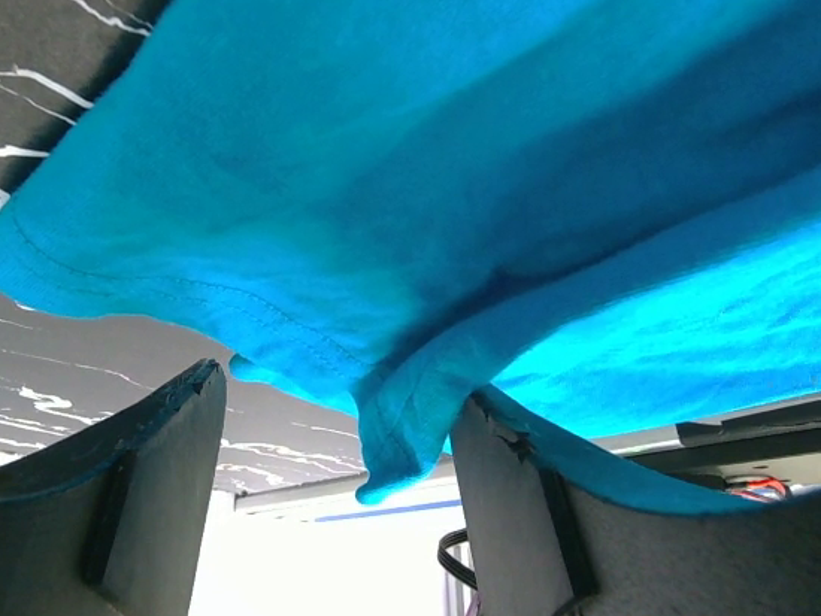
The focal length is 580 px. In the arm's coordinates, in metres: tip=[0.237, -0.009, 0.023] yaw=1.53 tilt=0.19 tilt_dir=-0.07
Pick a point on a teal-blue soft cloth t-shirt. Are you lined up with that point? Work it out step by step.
Teal-blue soft cloth t-shirt: at (421, 169)
Where the gripper would land: (338, 353)
Offset right in the image: about 0.013 m
Offset up in the image: about 0.067 m
Image right, in the arm's axes = (cos(yaw), sin(yaw)) = (cos(1.53), sin(1.53)) = (0.041, 0.999)
Image up, in the arm's axes = (-sin(yaw), cos(yaw)) = (-0.999, 0.041)
Move = offset right * image right + offset up * image up = 0.013 * (0.041, 0.999) + 0.067 * (-0.999, 0.041) = (-0.066, 0.016) m
New position = tip + move = (0.237, -0.009) + (-0.066, 0.016) = (0.171, 0.007) m
Distance to move = sqrt((-0.066)^2 + 0.016^2) = 0.068 m
Lined up (within 0.02 m)? 0.068 >= 0.02, so no
